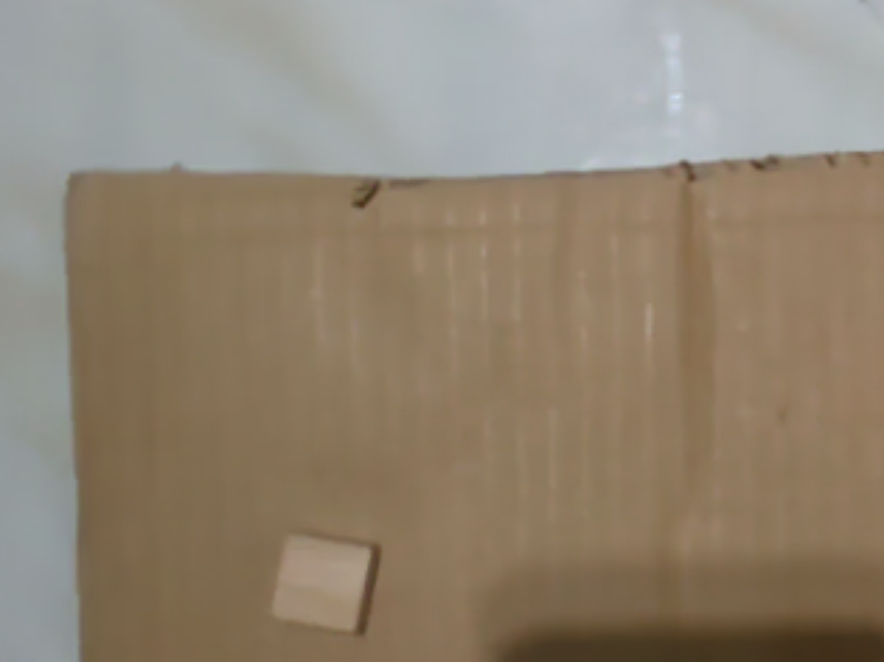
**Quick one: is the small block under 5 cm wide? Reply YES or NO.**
YES

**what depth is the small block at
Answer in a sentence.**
The small block sits 30.4 cm from the camera.

